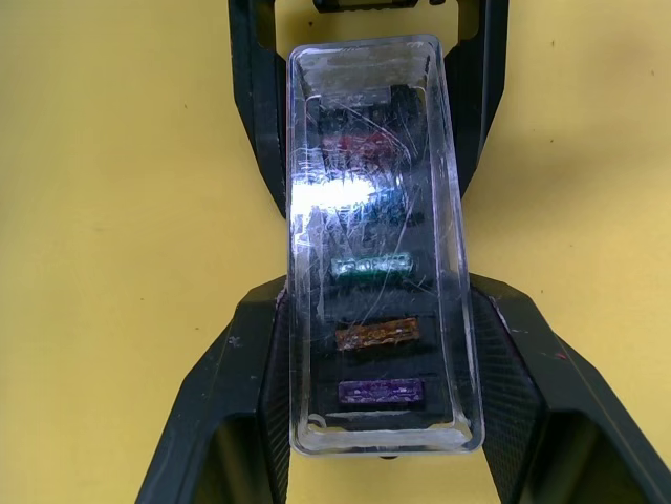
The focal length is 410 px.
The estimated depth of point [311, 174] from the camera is 95 millimetres.
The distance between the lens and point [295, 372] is 84 millimetres.
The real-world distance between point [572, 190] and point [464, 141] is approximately 38 millimetres.
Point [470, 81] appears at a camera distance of 109 millimetres.
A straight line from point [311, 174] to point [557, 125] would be 80 millimetres long.
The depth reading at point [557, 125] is 123 millimetres.
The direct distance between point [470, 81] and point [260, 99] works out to 56 millimetres.
